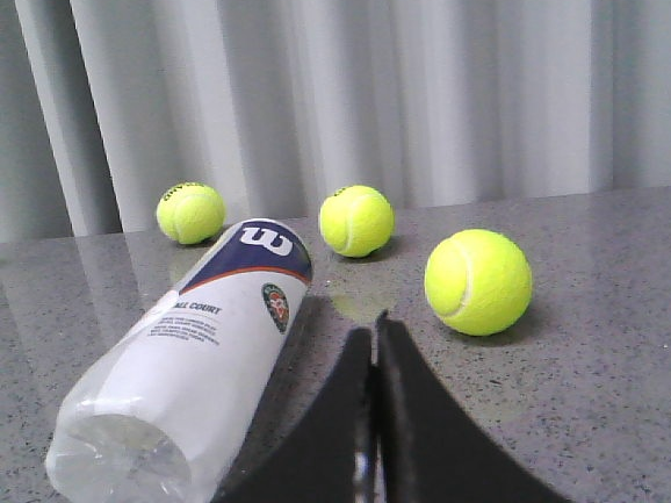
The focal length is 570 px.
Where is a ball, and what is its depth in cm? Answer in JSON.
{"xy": [478, 271], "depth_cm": 33.1}
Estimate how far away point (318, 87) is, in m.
0.64
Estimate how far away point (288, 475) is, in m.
0.07
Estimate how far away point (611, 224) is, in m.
0.53
